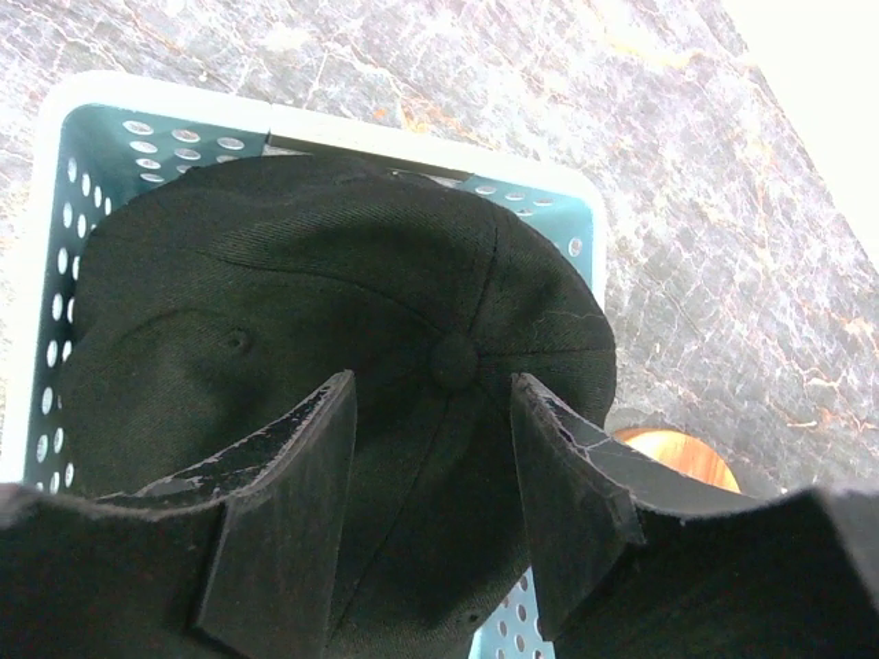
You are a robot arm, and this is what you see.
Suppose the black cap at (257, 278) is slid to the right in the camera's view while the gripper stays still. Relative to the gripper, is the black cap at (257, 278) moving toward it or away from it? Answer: Toward it.
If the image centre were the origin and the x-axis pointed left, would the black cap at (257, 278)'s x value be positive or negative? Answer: Positive.
